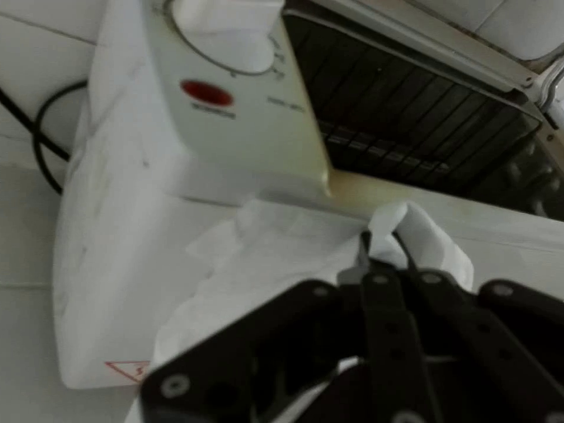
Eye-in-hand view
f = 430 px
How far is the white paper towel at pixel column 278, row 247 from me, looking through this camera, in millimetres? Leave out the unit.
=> 157
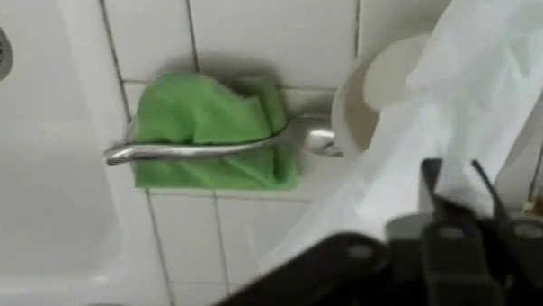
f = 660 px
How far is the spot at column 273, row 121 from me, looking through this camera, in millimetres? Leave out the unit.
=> 474
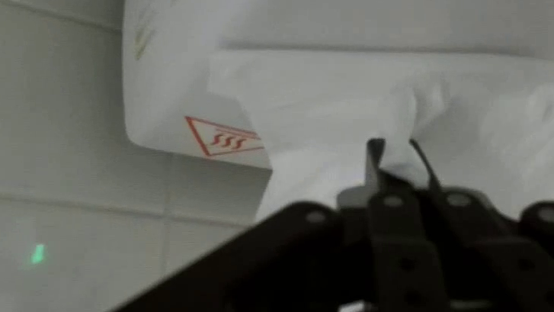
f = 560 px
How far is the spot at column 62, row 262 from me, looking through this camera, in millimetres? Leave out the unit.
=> 294
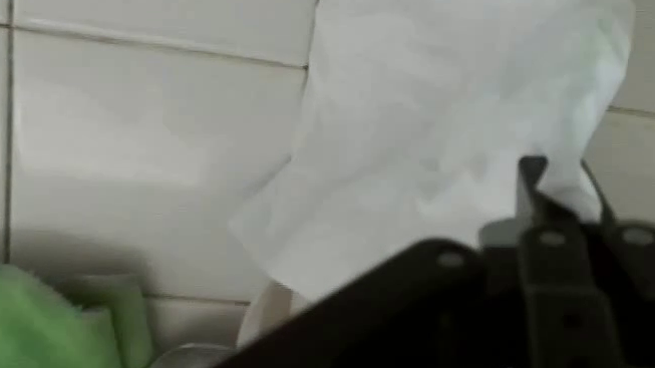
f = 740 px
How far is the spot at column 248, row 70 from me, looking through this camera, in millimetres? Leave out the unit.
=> 301
